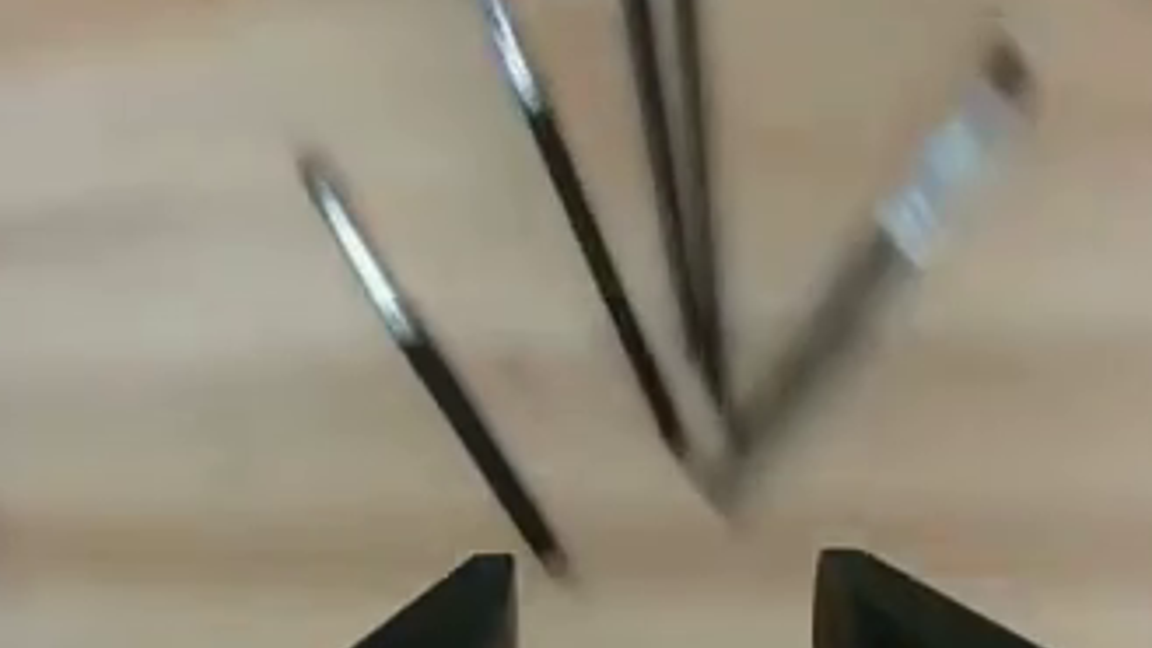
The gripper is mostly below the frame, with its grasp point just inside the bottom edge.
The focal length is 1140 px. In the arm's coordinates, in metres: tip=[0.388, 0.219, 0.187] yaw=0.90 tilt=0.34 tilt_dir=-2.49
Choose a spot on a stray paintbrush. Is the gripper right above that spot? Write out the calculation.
Stray paintbrush: at (989, 113)
Spot straight below the gripper: (877, 284)
Gap right in the picture: about 0.023 m
Gap up in the picture: about 0.043 m
Picture right, in the arm's axes = (cos(yaw), sin(yaw)) = (cos(0.90), sin(0.90)) = (0.622, 0.783)
Picture up, in the arm's axes = (-sin(yaw), cos(yaw)) = (-0.783, 0.622)
Move = gap right * picture right + gap up * picture up = 0.023 * (0.622, 0.783) + 0.043 * (-0.783, 0.622) = (-0.019, 0.045) m
Goal = tip + move = (0.388, 0.219) + (-0.019, 0.045) = (0.369, 0.264) m
Length of the move = sqrt((-0.019)^2 + 0.045^2) = 0.049 m
Lined up (within 0.02 m)? 0.049 >= 0.02, so no
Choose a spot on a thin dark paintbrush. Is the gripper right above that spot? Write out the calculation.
Thin dark paintbrush: at (320, 180)
Spot straight below the gripper: (877, 284)
Gap right in the picture: about -0.157 m
Gap up in the picture: about 0.022 m
Picture right, in the arm's axes = (cos(yaw), sin(yaw)) = (cos(0.90), sin(0.90)) = (0.622, 0.783)
Picture up, in the arm's axes = (-sin(yaw), cos(yaw)) = (-0.783, 0.622)
Move = gap right * picture right + gap up * picture up = -0.157 * (0.622, 0.783) + 0.022 * (-0.783, 0.622) = (-0.115, -0.109) m
Goal = tip + move = (0.388, 0.219) + (-0.115, -0.109) = (0.273, 0.110) m
Length of the move = sqrt((-0.115)^2 + (-0.109)^2) = 0.158 m
Lined up (within 0.02 m)? 0.158 >= 0.02, so no
